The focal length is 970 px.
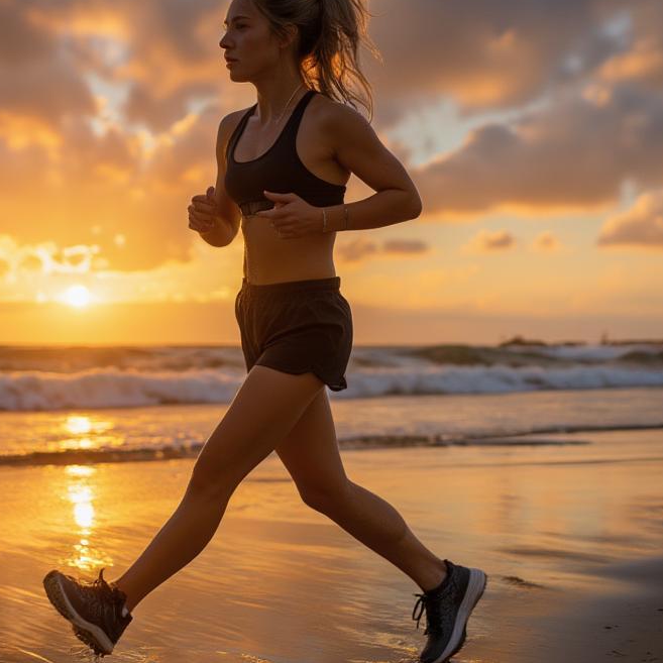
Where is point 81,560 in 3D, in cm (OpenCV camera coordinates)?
(-112, 102, 426)

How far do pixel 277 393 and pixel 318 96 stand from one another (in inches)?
36.7

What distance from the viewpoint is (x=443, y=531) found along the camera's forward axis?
16.6 feet

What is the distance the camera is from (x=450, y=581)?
3.14 meters

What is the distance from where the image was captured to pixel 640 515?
218 inches

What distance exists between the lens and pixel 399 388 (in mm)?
18977

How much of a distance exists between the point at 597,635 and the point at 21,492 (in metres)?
4.14

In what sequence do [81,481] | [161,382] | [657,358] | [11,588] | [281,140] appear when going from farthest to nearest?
[657,358], [161,382], [81,481], [11,588], [281,140]

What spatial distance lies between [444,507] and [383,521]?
2746 mm

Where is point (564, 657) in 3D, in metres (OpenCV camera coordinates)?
(0.71, 0.99, 2.94)

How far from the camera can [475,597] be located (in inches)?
123

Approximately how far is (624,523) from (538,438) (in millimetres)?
4777

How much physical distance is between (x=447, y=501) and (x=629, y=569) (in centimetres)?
188

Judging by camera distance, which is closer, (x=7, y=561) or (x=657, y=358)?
(x=7, y=561)

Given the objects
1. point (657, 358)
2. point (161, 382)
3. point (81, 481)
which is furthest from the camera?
point (657, 358)

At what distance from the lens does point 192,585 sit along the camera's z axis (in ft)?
12.5

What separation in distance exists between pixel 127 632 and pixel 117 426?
329 inches

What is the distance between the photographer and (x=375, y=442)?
9.53 metres

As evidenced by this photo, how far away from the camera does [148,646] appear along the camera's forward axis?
3.00 m

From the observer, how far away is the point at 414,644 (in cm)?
312

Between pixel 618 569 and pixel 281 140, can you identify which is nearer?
pixel 281 140

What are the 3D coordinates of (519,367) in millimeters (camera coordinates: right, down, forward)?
(5318, 1045, 27876)

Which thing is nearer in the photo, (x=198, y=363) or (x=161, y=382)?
(x=161, y=382)
